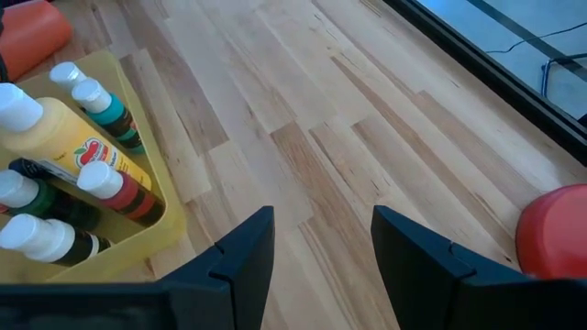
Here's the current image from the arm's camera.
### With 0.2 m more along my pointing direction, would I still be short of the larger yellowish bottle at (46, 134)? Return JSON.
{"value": false}

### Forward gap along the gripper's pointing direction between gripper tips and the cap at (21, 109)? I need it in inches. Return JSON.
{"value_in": 4.2}

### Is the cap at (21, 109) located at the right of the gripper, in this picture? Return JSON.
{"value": false}

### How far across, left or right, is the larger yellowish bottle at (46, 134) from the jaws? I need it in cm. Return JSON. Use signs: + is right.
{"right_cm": -19.9}

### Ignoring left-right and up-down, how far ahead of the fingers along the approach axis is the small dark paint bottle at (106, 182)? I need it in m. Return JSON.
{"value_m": 0.125}

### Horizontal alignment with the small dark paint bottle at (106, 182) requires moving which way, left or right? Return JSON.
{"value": "left"}

